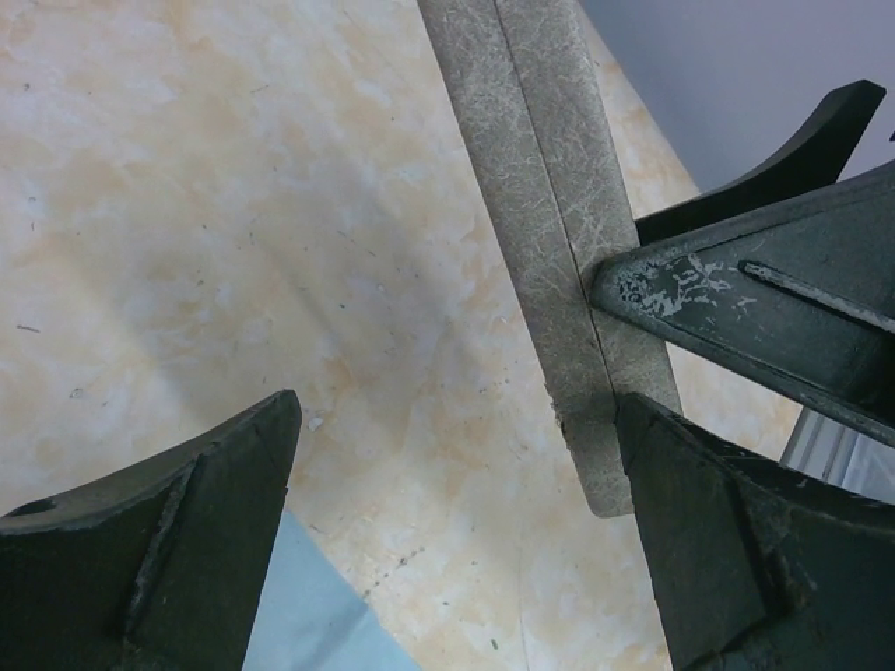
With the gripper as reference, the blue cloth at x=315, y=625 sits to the left.
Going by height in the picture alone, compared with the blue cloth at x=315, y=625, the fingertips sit higher.
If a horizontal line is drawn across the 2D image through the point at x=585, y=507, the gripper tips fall above it.
